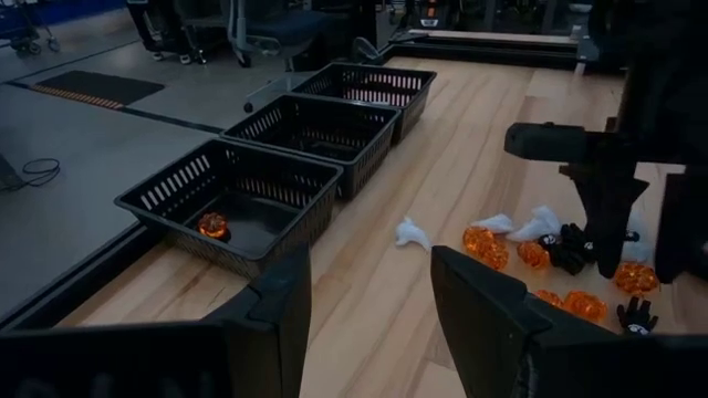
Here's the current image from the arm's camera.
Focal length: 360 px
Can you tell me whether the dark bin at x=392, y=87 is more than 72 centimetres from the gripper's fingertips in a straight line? No
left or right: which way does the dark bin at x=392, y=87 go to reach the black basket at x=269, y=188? left
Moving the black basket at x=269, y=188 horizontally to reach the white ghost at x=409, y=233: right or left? right
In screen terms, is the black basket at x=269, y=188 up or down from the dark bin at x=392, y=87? down
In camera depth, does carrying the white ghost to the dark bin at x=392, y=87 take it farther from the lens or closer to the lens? farther
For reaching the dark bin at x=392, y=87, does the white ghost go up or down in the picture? up
